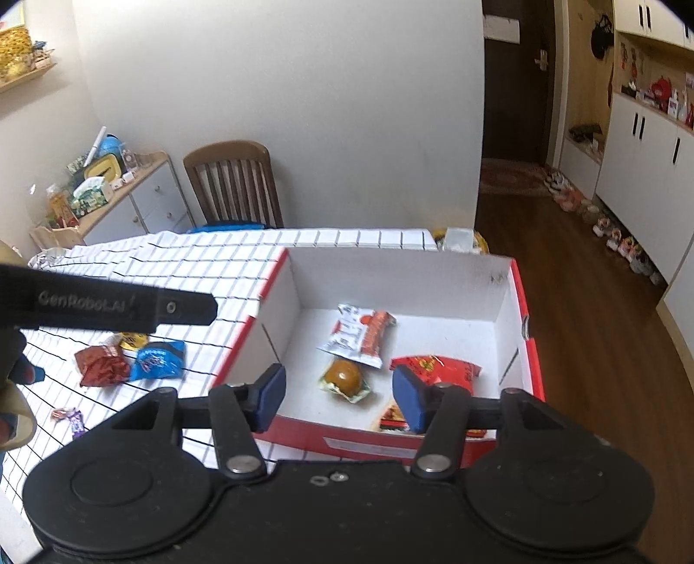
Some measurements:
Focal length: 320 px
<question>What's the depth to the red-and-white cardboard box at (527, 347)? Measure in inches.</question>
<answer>The camera is 9.8 inches from the red-and-white cardboard box at (527, 347).</answer>
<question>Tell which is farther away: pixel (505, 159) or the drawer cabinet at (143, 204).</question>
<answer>The more distant is pixel (505, 159).</answer>
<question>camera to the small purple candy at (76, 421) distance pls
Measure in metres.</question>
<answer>Estimated at 0.331 metres.</answer>
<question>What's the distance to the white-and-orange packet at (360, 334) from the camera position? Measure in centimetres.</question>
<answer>About 36.8 centimetres.</answer>
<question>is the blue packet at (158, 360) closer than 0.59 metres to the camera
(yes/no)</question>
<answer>Yes</answer>
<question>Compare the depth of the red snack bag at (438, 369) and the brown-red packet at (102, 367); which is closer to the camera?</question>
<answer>Should be the red snack bag.</answer>
